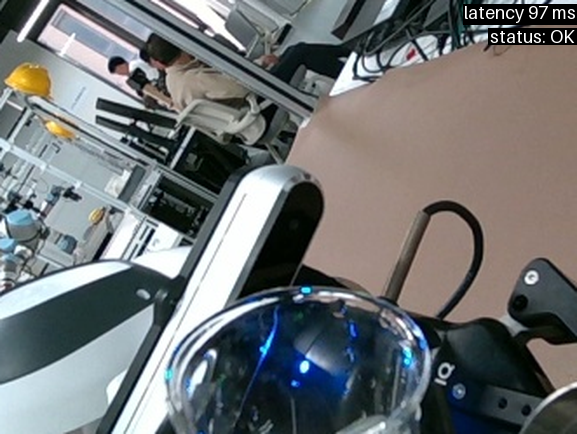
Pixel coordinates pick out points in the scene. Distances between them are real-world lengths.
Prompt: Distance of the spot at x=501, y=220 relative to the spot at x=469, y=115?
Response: 18.8cm

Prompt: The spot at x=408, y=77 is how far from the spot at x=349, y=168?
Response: 15.9cm

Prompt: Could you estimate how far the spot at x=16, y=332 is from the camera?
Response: 32.0cm

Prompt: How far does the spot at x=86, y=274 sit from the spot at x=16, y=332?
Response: 4.7cm

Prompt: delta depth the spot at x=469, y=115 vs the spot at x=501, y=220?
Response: 14.9cm

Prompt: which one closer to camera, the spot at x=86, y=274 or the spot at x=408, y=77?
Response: the spot at x=86, y=274

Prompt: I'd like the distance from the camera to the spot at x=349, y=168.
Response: 99.9cm

